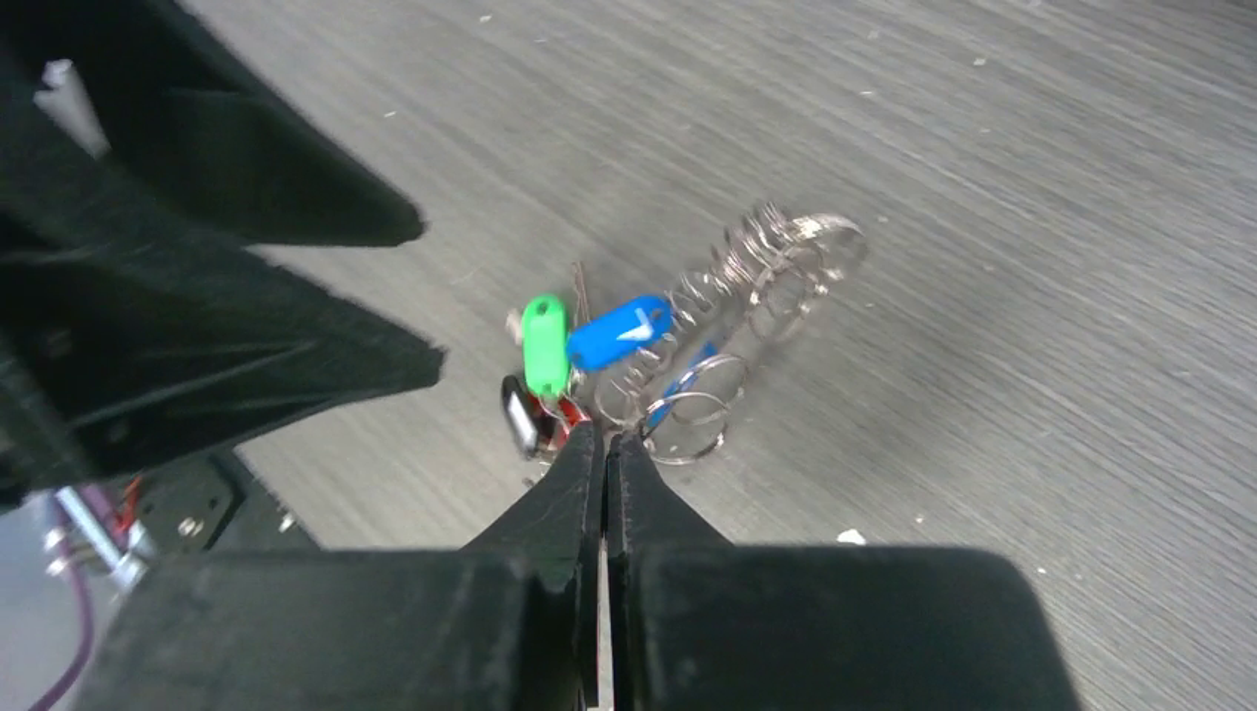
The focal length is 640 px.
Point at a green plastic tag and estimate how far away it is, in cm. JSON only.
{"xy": [543, 322], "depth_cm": 27.8}
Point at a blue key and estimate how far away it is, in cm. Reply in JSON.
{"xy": [635, 325], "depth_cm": 26.4}
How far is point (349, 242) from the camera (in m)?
0.20
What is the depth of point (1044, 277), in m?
0.24
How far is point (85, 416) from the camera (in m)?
0.13
